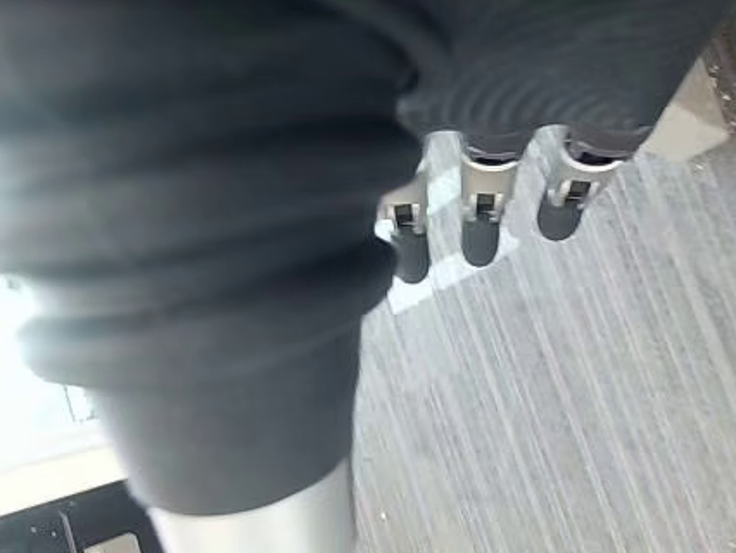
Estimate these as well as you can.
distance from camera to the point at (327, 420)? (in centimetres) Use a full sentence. The point at (327, 420) has a depth from the camera of 6.1 centimetres.
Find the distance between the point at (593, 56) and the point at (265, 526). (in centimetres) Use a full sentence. The point at (593, 56) and the point at (265, 526) are 8.0 centimetres apart.
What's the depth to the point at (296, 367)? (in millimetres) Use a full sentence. The estimated depth of the point at (296, 367) from the camera is 56 millimetres.
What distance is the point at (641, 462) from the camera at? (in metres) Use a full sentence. Measured from the camera, the point at (641, 462) is 0.568 metres away.
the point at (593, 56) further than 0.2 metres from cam no
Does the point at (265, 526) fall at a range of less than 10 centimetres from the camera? yes
